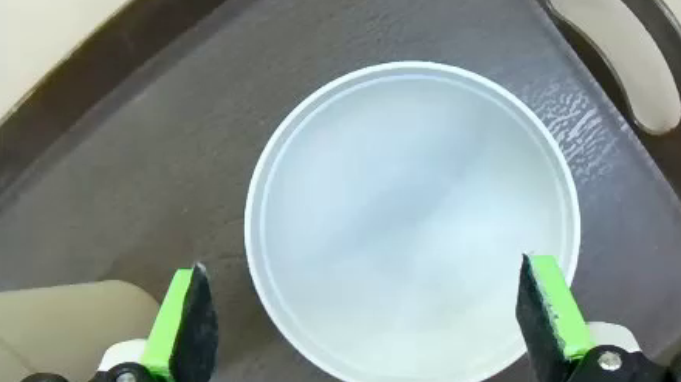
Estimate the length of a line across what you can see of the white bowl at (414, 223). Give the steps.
True size ~ 11.4 cm
Opposite edges: (316, 365), (502, 86)
Size in the image = sqrt((502 - 316)**2 + (365 - 86)**2) = 335 px
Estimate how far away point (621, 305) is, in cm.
22.7
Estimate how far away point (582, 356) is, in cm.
10.0
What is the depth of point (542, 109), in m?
0.240
